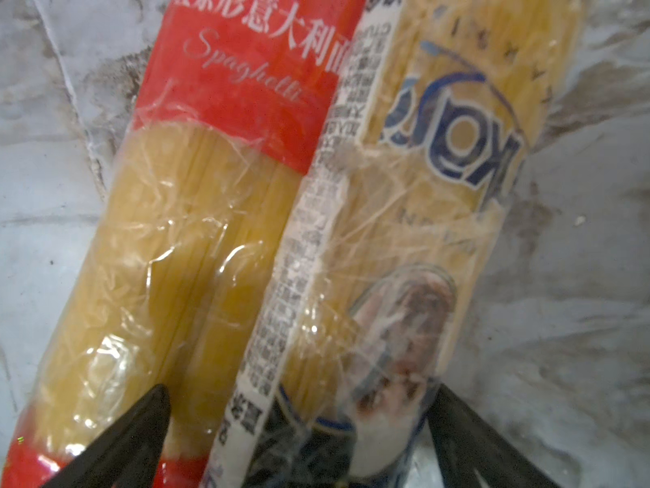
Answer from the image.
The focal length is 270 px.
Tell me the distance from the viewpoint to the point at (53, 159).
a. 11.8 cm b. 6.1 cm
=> a.
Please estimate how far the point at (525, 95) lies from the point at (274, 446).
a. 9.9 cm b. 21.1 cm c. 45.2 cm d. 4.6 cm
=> a.
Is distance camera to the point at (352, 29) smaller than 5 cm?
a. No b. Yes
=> a.
